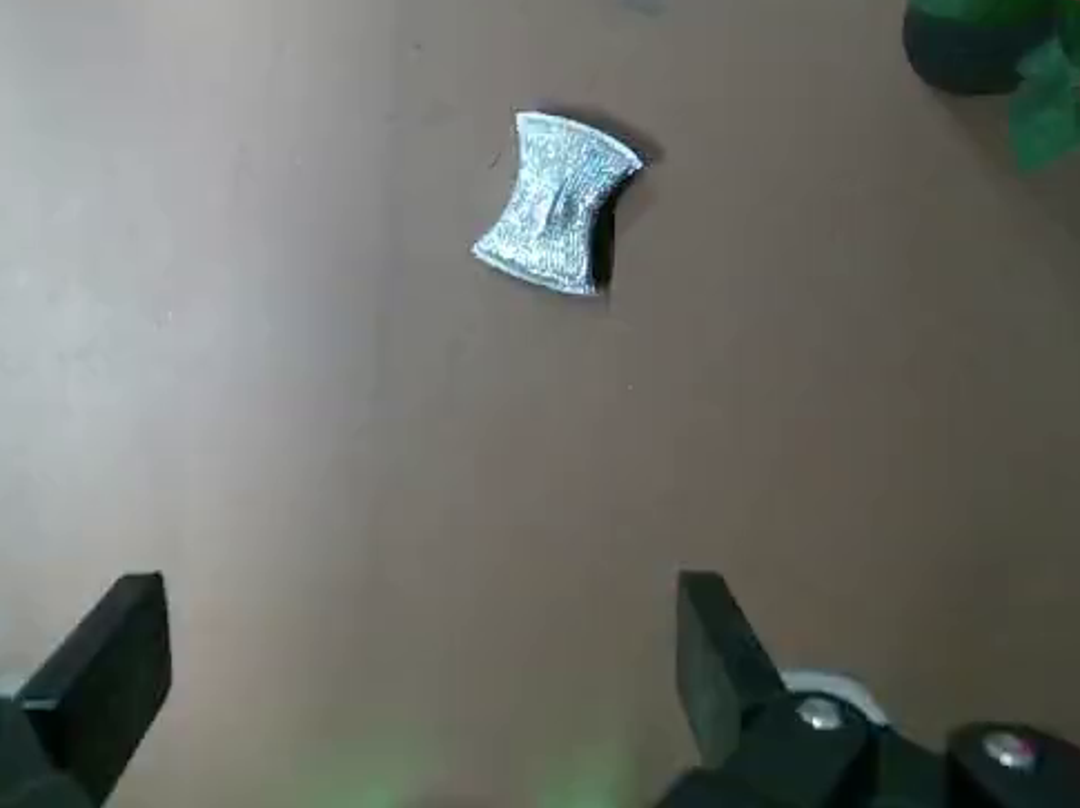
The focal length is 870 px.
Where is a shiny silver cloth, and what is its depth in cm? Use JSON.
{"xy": [575, 165], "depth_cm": 62.4}
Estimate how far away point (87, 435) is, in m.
0.70
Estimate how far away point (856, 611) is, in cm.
66.0
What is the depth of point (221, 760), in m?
0.74
